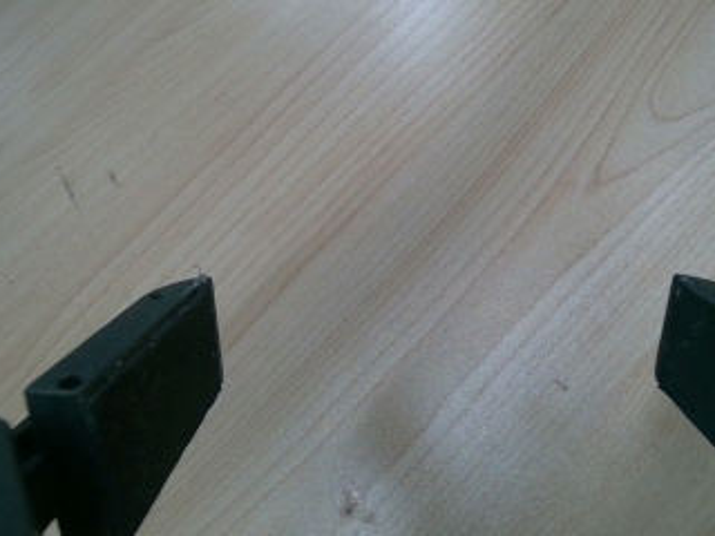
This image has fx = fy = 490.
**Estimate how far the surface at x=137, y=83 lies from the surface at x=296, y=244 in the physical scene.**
The distance is about 150 millimeters.

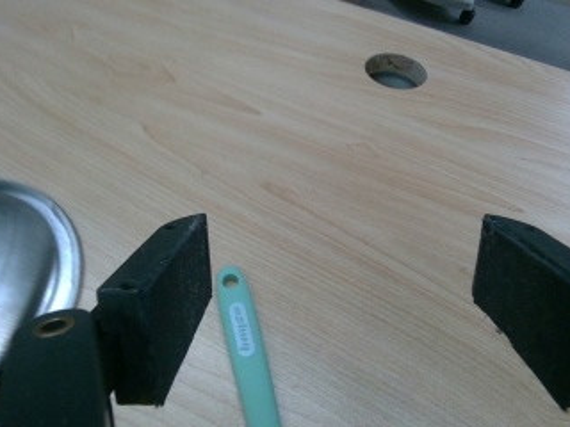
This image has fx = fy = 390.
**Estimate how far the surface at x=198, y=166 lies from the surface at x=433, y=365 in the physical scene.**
The distance is about 164 millimeters.

